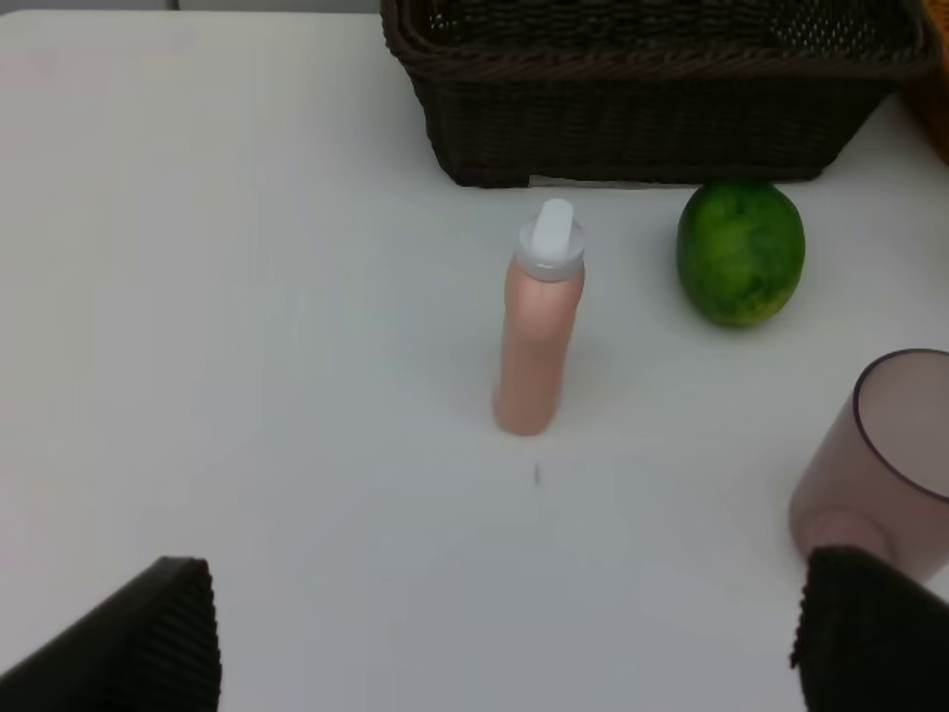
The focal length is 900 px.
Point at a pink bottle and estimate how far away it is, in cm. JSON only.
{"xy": [537, 341], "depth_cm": 37.4}
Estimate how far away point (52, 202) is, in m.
0.50
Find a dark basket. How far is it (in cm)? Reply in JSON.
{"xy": [653, 104], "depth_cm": 48.0}
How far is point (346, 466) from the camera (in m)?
0.42
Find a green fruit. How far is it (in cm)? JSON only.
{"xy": [740, 252], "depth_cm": 44.2}
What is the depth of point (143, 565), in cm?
38.4
